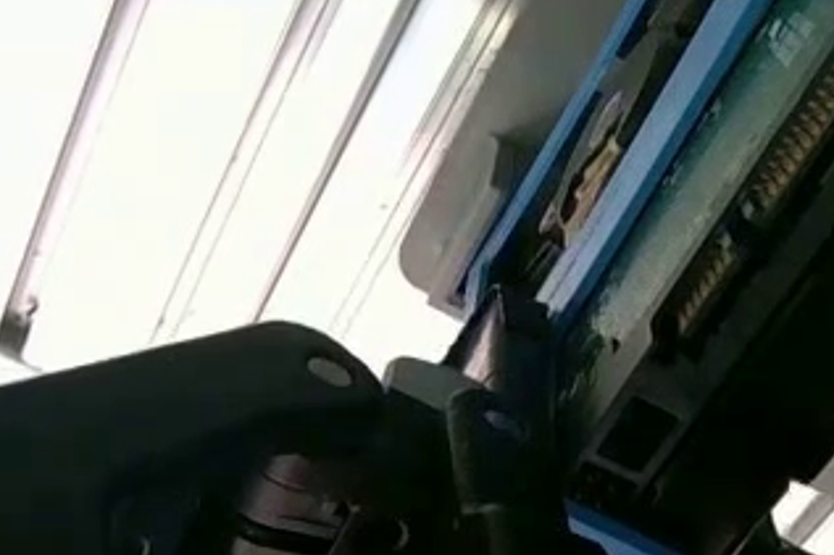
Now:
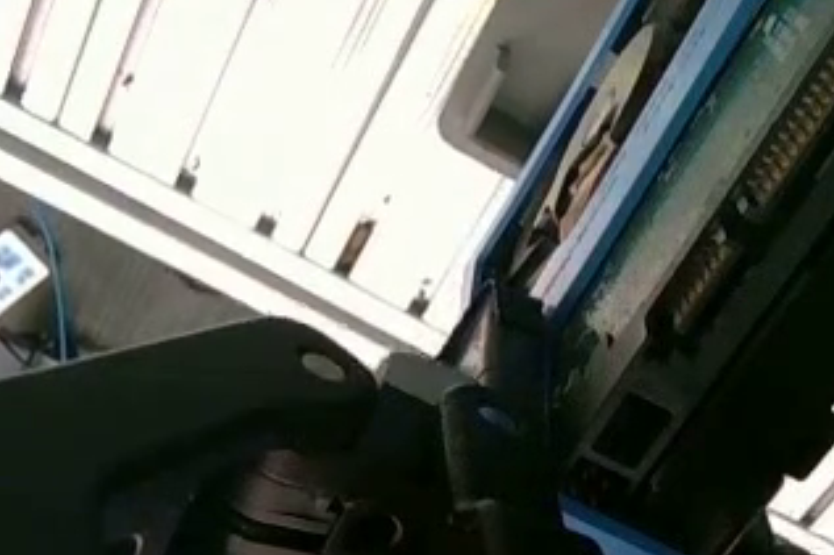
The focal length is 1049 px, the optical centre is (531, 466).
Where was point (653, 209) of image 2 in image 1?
moved
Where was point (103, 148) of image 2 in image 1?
out of view
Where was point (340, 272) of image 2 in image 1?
hidden
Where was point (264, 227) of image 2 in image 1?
hidden
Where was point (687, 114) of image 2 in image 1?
moved
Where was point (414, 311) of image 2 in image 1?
hidden
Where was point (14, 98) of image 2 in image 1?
out of view
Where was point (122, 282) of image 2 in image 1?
hidden
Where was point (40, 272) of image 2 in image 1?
out of view
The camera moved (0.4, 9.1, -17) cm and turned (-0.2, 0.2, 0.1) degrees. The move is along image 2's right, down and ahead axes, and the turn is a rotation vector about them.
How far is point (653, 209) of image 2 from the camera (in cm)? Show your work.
Same point in image 1: it moved, so can't triangulate
Depth ~ 13.6 cm
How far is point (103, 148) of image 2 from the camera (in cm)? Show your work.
Same point in image 1: out of view, so can't triangulate
Depth ~ 46.9 cm
